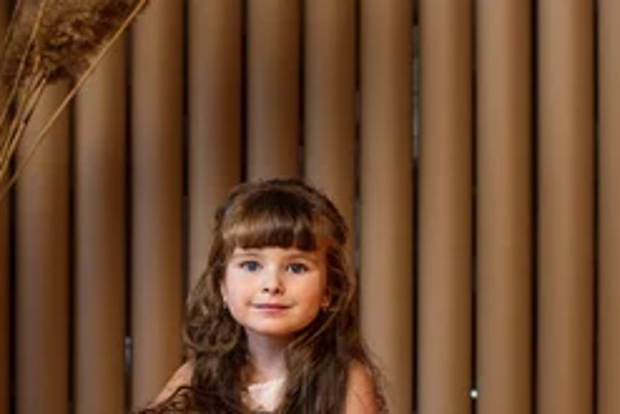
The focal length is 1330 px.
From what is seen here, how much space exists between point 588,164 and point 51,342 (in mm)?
1003

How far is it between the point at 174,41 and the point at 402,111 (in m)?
0.42

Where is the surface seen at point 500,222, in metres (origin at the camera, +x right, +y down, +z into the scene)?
(0.34, 0.03, 2.42)

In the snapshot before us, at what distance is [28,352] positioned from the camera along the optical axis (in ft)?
7.44

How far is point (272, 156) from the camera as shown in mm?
2370

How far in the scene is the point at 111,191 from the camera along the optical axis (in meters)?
2.31

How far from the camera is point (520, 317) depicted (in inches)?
95.6

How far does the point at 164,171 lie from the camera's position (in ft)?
7.64

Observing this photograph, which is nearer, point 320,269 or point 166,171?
point 320,269

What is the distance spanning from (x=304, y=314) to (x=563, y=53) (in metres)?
1.01

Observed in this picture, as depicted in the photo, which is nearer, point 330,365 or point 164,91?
point 330,365

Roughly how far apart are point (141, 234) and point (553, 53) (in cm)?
80

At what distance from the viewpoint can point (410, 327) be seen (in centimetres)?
243

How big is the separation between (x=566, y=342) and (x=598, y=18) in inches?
22.9

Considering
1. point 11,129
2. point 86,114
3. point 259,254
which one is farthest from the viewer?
point 86,114

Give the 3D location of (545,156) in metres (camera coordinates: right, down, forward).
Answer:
(0.42, -0.09, 2.44)

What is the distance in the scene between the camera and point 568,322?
2.42 m

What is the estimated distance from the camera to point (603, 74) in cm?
245

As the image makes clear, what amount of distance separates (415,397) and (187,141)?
0.63 meters

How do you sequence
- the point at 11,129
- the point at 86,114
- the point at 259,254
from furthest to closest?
1. the point at 86,114
2. the point at 11,129
3. the point at 259,254

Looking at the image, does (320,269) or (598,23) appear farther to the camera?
(598,23)

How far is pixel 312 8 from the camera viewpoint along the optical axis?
94.4 inches

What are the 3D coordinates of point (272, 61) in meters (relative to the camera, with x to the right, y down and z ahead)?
(-0.07, -0.26, 2.37)
